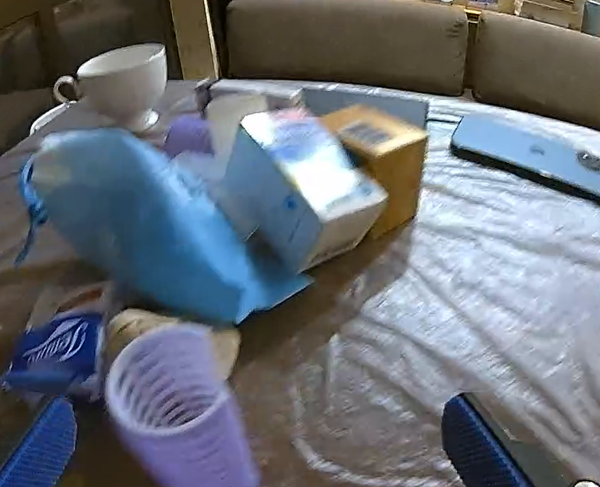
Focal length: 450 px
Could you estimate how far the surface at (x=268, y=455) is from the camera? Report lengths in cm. 16.6cm.
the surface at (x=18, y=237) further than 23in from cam No.
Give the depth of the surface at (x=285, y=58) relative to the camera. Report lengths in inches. 67.1in.
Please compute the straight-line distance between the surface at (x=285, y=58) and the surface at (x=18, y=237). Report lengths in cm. 160.8cm.
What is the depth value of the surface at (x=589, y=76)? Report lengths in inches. 52.4in.
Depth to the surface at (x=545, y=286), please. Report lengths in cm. 22.9cm.
